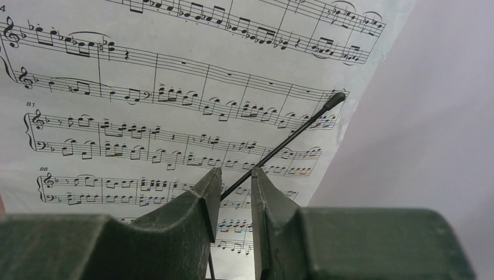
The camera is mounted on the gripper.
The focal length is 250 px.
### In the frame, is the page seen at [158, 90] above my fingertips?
yes

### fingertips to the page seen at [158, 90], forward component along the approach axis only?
3 centimetres

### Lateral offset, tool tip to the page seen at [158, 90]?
left: 4 centimetres

